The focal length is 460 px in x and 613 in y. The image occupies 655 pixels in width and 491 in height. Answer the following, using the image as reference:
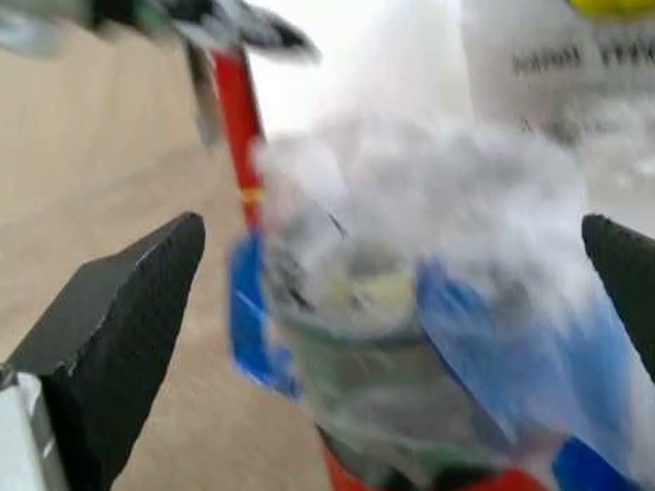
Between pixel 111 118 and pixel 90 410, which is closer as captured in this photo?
pixel 90 410

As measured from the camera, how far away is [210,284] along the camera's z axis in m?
1.00

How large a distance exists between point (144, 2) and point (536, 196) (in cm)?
34.0

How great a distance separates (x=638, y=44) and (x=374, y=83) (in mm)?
372

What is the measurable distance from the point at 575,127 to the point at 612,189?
0.06 metres

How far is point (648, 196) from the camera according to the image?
1.434 ft

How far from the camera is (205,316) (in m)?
0.90

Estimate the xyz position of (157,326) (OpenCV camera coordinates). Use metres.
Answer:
(-0.036, 0.013, 0.098)

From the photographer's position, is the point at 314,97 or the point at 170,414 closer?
the point at 170,414

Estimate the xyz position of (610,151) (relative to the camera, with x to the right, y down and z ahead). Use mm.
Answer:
(295, -73, 454)

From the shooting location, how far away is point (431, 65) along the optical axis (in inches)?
23.65

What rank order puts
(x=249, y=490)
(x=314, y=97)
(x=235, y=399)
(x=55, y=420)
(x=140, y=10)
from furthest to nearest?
(x=314, y=97) → (x=235, y=399) → (x=249, y=490) → (x=140, y=10) → (x=55, y=420)

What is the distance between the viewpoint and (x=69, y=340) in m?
0.08

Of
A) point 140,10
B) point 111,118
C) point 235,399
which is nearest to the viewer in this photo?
point 140,10

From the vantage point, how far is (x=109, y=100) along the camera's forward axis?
1.81m

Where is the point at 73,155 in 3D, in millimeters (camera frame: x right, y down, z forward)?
(-983, -262, 1778)

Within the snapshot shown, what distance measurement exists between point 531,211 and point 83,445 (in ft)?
0.79

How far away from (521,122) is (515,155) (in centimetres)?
27.5

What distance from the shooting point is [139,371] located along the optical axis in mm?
91

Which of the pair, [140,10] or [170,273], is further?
[140,10]

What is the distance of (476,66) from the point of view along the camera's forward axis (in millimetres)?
511

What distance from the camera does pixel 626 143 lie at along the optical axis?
43.9cm
